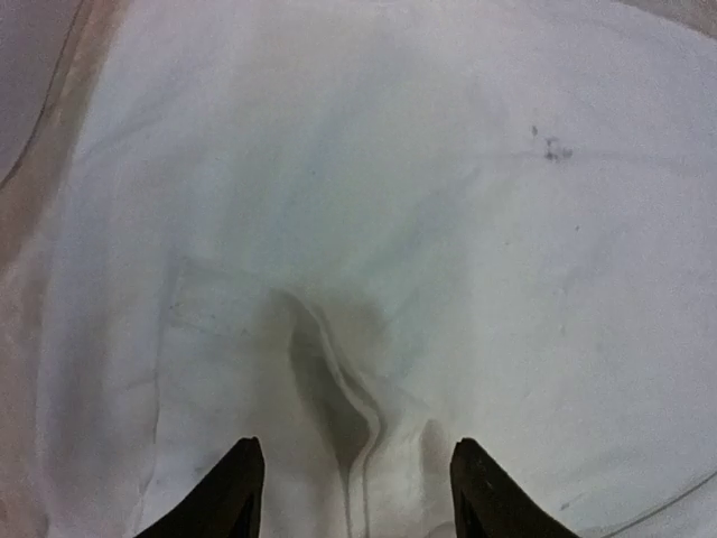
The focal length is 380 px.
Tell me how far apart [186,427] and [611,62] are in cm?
26.3

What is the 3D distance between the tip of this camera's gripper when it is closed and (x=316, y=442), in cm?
4.1

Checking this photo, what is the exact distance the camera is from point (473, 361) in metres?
0.133

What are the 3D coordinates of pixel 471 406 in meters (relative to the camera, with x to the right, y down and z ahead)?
(0.043, 0.053, 0.131)

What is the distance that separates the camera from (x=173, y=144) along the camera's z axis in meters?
0.138

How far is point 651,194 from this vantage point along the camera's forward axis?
144mm

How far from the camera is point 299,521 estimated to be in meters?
0.125

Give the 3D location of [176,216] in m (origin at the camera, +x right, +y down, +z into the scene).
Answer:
(-0.069, -0.018, 0.135)

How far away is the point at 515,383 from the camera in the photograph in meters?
0.132

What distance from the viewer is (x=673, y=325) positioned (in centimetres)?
13.8

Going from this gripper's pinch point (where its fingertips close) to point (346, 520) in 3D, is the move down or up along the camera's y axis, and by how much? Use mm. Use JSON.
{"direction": "down", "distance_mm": 48}

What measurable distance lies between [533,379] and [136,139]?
0.190 m

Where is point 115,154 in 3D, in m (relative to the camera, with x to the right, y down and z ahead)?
(-0.103, -0.047, 0.137)

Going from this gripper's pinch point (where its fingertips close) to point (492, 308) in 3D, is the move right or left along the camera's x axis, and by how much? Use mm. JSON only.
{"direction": "right", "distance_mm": 50}

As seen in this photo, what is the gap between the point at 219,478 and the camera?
0.229 feet

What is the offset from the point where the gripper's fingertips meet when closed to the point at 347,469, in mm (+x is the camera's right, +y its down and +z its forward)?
(-3, 24, 35)

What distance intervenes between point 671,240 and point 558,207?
0.073m

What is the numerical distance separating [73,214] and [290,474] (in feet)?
0.462

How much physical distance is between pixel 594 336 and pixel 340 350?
0.105 meters

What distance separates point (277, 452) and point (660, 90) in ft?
0.862

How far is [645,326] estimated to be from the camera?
0.137 m

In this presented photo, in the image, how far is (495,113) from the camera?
143 mm
